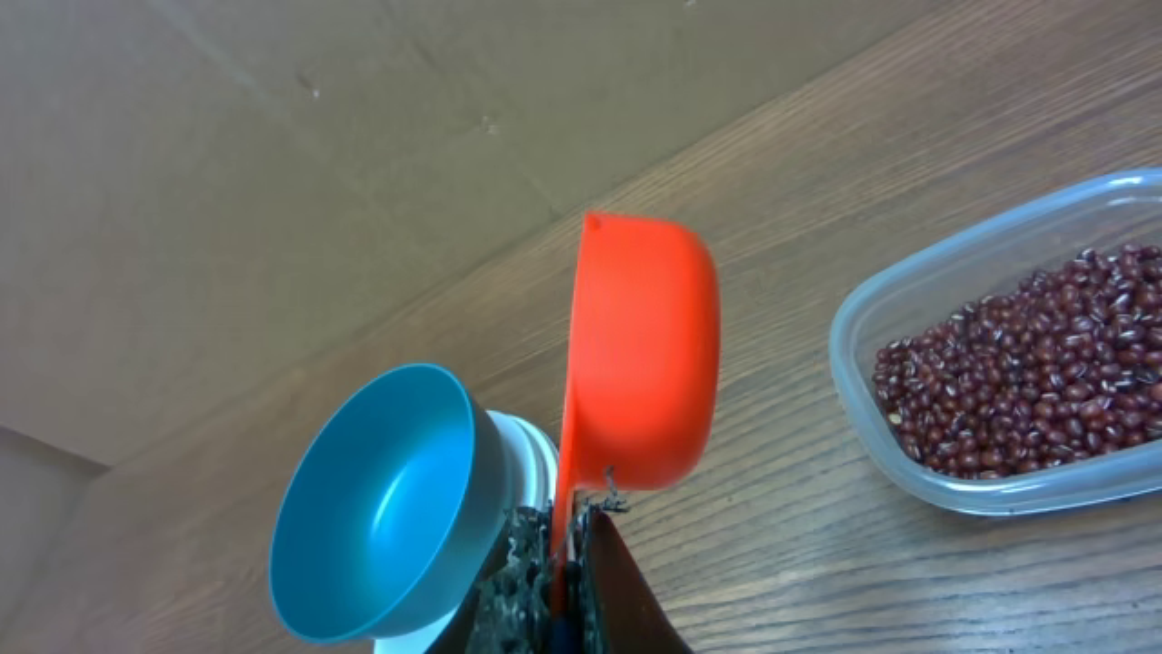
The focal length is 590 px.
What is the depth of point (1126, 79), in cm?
34.2
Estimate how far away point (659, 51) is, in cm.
47.4
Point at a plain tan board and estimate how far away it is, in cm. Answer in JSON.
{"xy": [986, 109], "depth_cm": 38.2}
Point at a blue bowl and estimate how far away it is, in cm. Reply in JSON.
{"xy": [396, 498], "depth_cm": 42.2}
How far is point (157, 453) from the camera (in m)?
0.814
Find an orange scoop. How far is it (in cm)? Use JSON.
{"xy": [643, 329], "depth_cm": 9.1}
